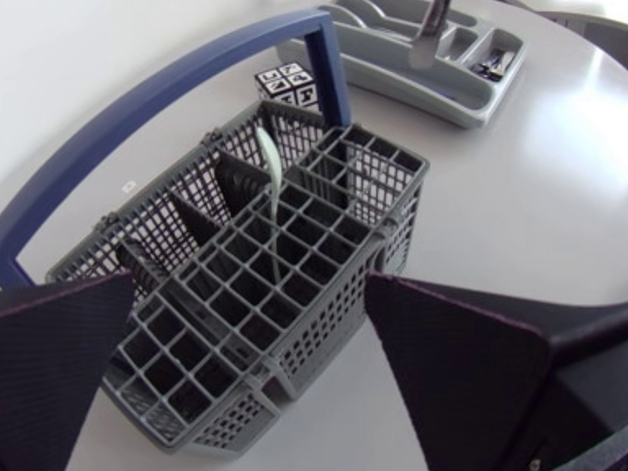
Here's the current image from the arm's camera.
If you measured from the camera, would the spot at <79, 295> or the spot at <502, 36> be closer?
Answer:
the spot at <79, 295>
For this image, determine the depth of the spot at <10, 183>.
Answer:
17.8 inches
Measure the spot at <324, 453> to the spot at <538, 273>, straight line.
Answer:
9.2 inches
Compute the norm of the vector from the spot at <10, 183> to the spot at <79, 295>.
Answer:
23.1 inches
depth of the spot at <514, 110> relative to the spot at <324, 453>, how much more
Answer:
7.7 inches
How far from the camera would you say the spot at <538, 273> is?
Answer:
11.6 inches
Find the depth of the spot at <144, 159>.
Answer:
17.4 inches
